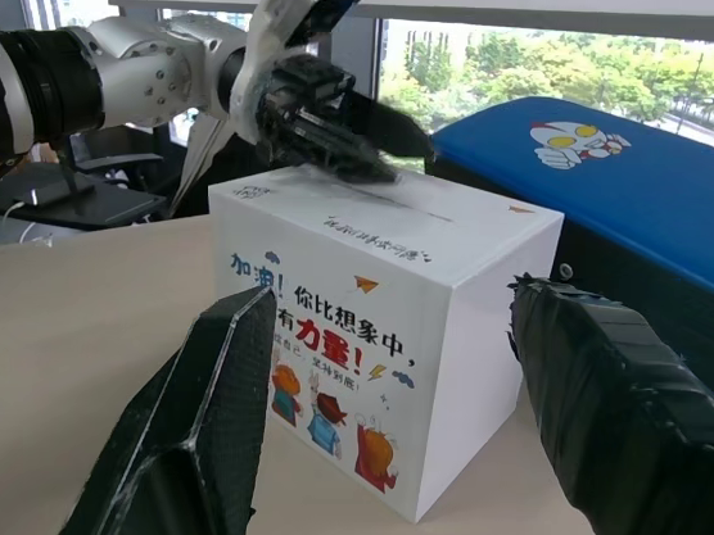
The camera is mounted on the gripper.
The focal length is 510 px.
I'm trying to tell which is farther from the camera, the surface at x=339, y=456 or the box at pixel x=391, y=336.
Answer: surface at x=339, y=456
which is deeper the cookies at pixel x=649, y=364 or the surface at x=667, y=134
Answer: No cookies visible
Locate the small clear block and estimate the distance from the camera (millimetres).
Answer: No small clear block visible
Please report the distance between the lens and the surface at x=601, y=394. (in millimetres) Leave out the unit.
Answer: 70
